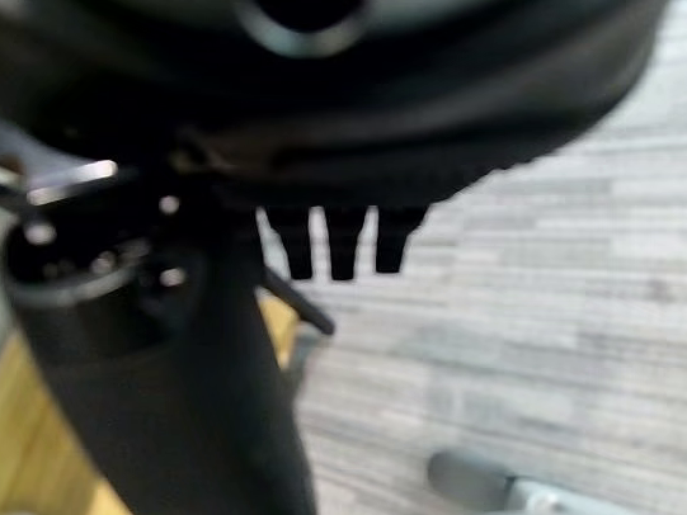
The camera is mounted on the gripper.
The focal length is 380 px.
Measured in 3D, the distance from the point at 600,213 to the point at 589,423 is 30.6 centimetres.
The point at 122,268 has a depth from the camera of 7.2 centimetres.
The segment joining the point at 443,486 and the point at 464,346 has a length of 19.5 centimetres.
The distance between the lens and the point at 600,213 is 58.5 centimetres.
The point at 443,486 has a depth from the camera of 50.4 centimetres.
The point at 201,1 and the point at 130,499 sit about 10.6 centimetres from each other.
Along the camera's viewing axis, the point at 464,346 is 57.7 centimetres out.
